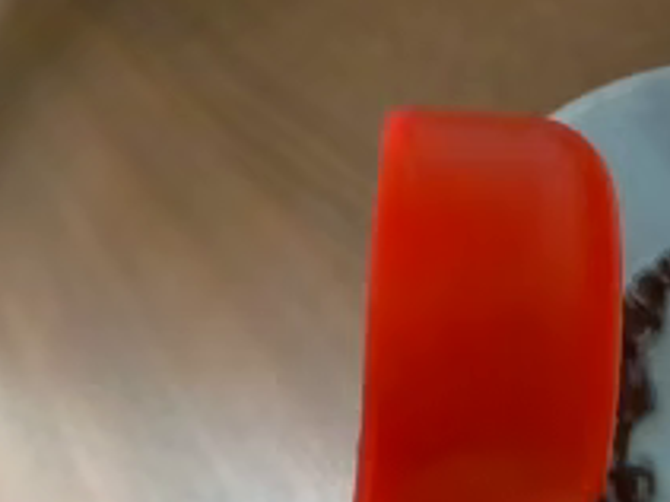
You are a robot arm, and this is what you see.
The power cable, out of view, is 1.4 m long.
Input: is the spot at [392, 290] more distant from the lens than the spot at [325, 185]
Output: No
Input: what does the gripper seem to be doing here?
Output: It seems to be working over a pale dish with small dark pieces in it, though the exact task isn't clear.
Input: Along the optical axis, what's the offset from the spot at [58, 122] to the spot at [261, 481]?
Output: -12.7 inches
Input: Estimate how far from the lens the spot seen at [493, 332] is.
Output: 4.0 inches
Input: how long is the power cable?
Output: 1.4 m
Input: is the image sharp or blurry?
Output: It's blurry and low in detail, with the surface on the left looking smeared.
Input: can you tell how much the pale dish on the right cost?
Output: No, the photo gives no way to tell its price.
